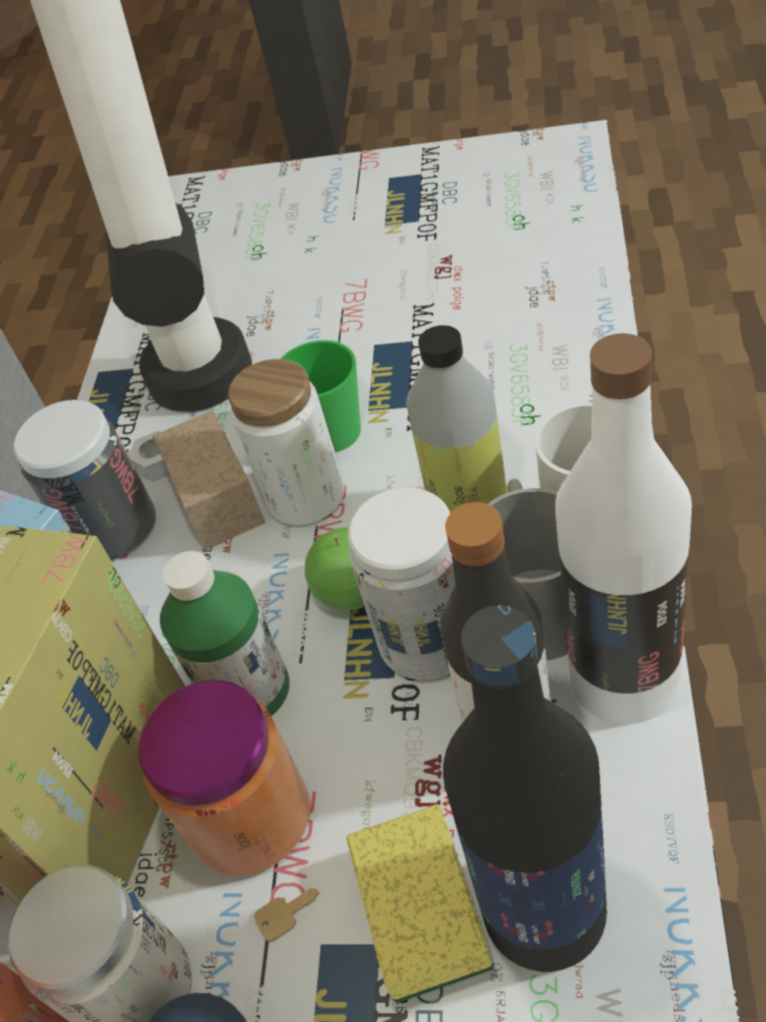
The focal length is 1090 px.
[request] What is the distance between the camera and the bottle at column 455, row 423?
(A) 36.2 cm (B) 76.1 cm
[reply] (B) 76.1 cm
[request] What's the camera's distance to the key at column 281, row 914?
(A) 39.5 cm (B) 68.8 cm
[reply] (B) 68.8 cm
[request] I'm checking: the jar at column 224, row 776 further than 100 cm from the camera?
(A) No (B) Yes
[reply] (A) No
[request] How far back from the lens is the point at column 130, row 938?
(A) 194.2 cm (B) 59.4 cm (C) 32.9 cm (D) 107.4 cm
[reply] (B) 59.4 cm
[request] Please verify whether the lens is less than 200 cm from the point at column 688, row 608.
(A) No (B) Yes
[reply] (B) Yes
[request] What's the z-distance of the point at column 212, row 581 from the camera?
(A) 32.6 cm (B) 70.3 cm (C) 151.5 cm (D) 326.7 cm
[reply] (B) 70.3 cm
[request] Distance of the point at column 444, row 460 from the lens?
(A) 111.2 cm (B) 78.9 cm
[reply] (B) 78.9 cm
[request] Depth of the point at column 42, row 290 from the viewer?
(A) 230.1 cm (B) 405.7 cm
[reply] (A) 230.1 cm
